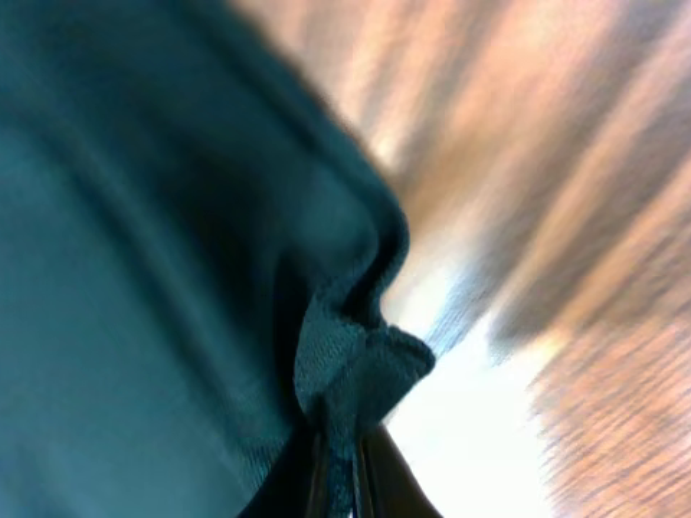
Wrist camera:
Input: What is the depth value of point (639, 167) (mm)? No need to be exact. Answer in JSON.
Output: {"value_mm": 73}
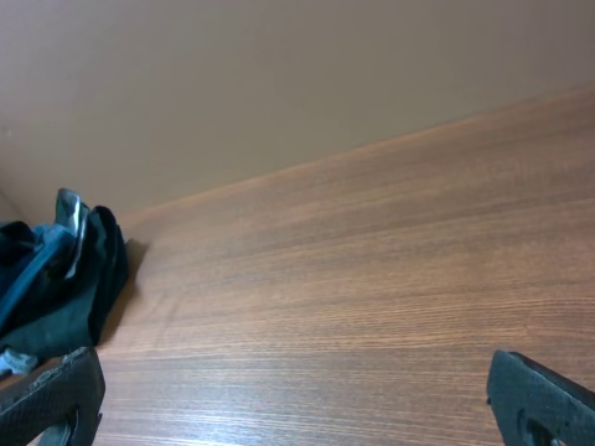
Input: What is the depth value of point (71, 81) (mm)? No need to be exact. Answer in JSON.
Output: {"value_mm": 690}
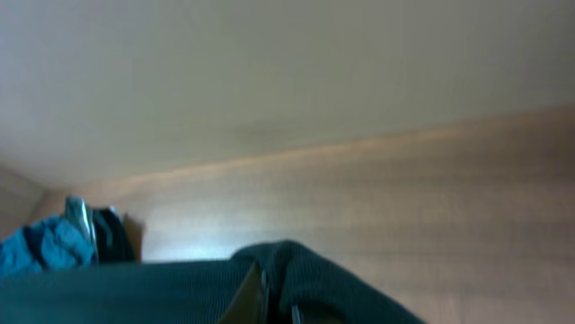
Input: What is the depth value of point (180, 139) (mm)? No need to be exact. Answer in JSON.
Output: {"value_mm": 628}
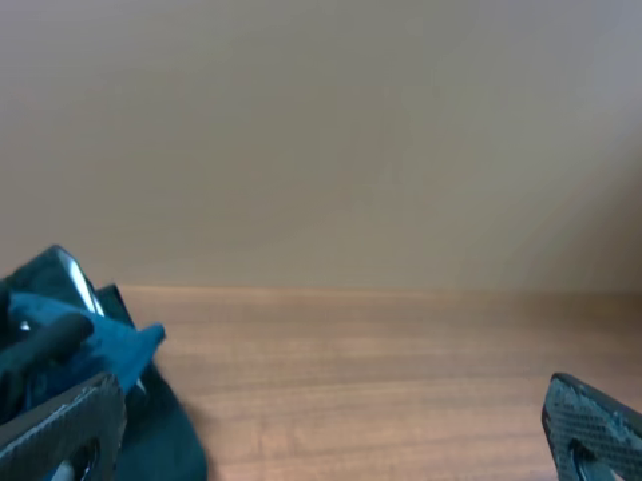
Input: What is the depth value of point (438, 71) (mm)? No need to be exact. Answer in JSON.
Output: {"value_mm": 617}
